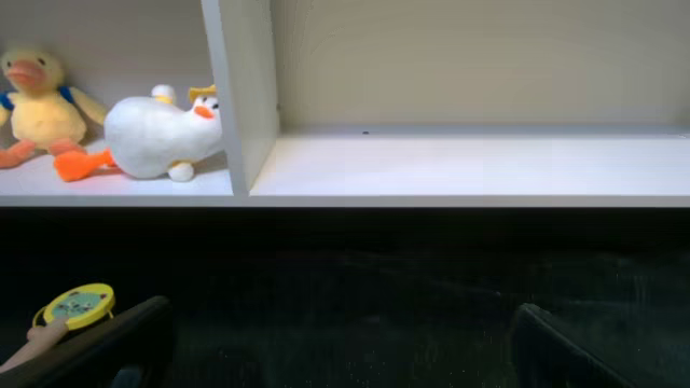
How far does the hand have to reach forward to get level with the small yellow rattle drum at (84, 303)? approximately 13.9 cm
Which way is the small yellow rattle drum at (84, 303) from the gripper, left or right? left
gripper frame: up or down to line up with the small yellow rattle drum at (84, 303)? down
